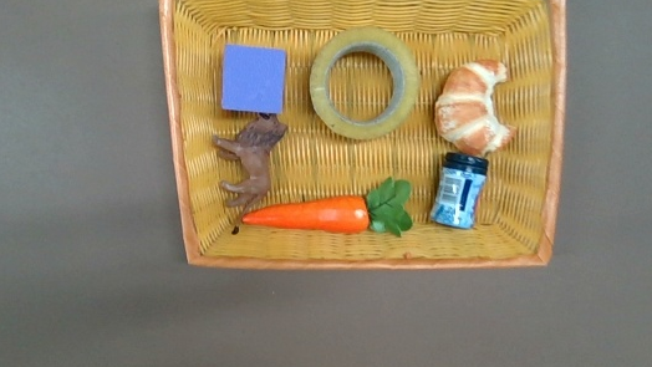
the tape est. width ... 11 cm
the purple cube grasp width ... 6 cm
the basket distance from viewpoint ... 50 cm
